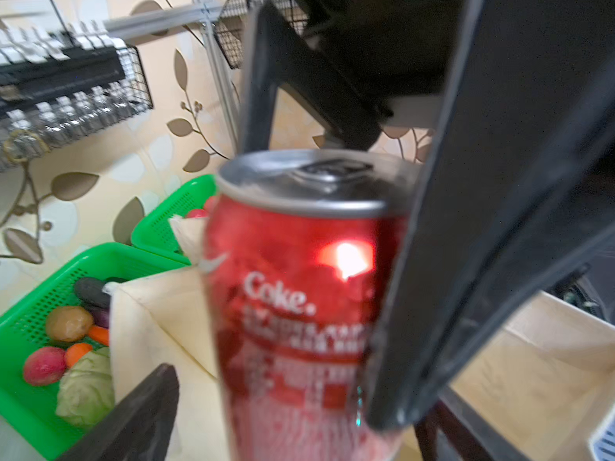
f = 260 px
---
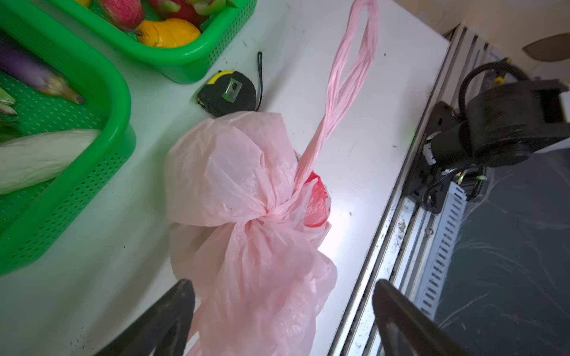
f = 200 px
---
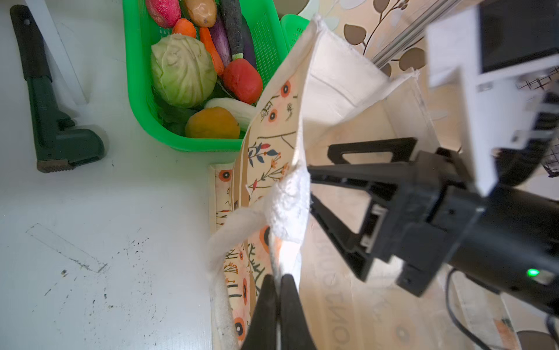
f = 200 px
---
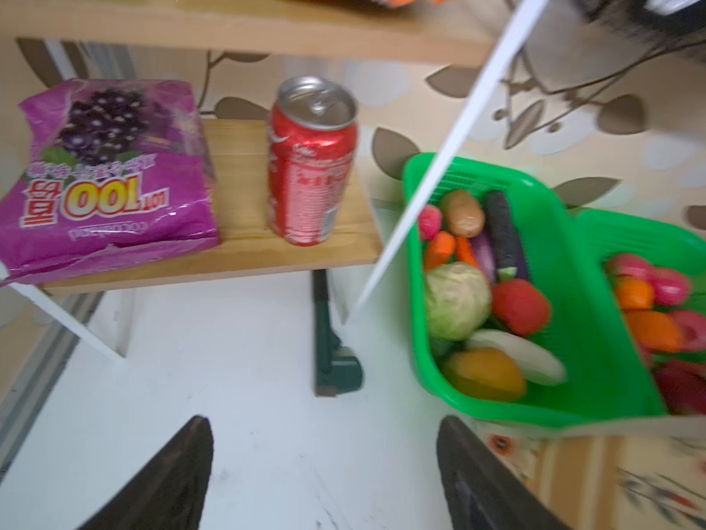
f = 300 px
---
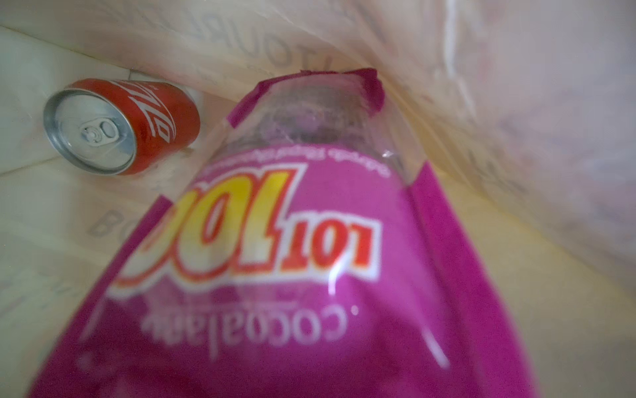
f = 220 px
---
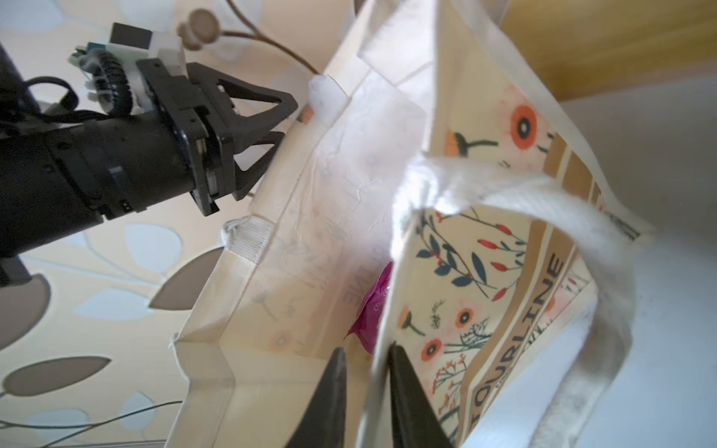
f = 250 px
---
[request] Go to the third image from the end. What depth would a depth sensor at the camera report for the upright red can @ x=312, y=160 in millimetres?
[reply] 189 millimeters from the camera.
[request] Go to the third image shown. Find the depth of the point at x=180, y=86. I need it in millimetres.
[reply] I'd say 281 millimeters.
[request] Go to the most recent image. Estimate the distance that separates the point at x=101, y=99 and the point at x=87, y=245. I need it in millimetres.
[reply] The distance is about 209 millimeters.
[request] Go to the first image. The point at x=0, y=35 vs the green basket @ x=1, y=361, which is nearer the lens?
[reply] The point at x=0, y=35, by the look of it.
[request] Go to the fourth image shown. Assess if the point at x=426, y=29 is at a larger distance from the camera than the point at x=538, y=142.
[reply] No.
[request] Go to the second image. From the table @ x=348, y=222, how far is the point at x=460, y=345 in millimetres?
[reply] I'd say 240 millimeters.
